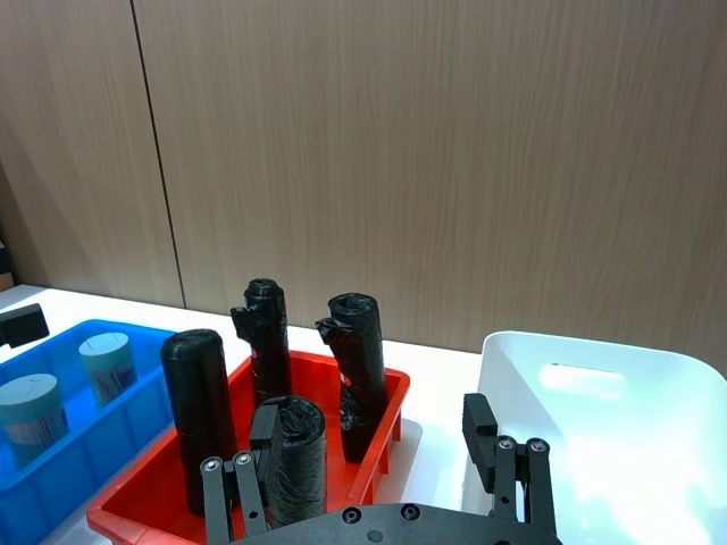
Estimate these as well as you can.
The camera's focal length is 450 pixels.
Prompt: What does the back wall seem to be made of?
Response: It seems to be wood or wood-look panels.

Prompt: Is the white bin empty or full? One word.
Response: Empty

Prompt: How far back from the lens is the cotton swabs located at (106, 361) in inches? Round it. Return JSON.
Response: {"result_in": 19}

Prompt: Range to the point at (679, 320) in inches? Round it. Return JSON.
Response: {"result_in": 21}

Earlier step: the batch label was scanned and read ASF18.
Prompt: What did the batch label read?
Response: It read ASF18.

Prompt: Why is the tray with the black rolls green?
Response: It's red, not green.

